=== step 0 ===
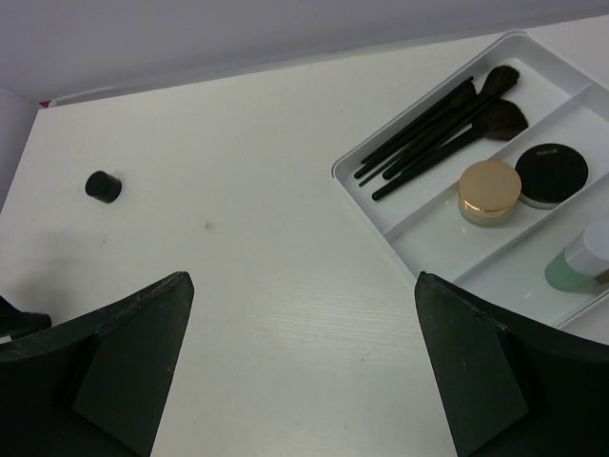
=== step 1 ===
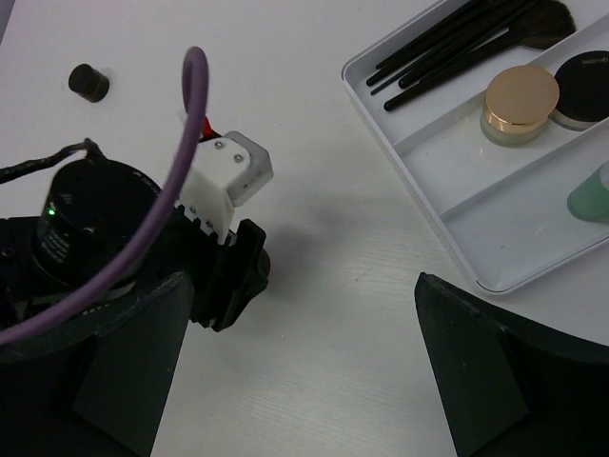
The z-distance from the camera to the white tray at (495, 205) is 342 mm.
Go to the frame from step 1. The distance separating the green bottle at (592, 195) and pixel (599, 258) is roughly 68 mm.
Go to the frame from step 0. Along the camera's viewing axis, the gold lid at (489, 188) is 360 mm out.
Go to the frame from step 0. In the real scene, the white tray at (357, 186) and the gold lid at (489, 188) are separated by 151 mm, point to point.
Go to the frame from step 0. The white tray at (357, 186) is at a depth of 458 mm.
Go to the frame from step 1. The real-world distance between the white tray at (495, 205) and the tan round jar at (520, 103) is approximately 89 mm.
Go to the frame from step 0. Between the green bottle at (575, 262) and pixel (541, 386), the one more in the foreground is pixel (541, 386).
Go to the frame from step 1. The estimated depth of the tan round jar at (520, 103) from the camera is 312 mm.
